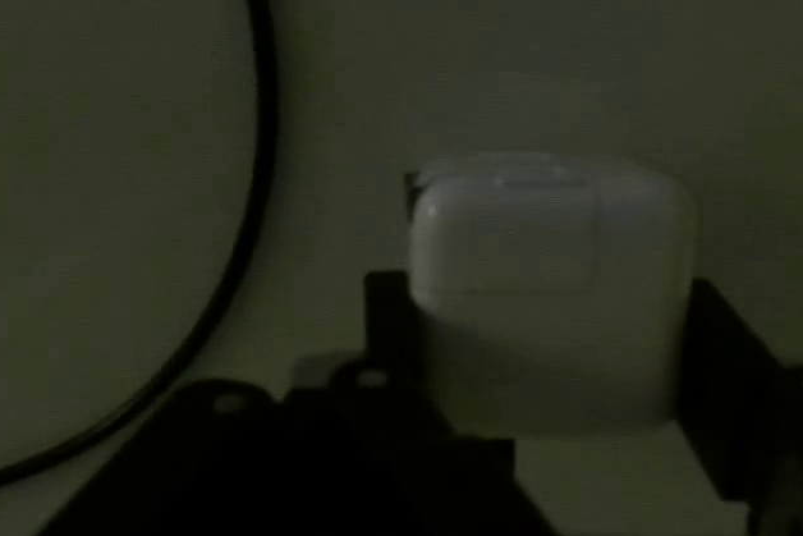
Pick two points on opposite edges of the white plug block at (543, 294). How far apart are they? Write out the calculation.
Real size ≈ 4.4 cm
Opposite edges: (412, 294), (687, 294)
Size in the image = 687 − 412 = 275 px
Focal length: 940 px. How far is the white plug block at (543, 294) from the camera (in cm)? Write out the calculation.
Depth = focal length × real size / size in the image = 940 × 4.4 / 275 = 15.0 cm
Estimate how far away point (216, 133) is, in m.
0.18
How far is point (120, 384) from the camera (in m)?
0.20
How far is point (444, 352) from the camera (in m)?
0.15
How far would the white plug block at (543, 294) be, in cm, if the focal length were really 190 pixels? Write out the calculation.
Depth = focal length × real size / size in the image = 190 × 4.4 / 275 = 3.0 cm
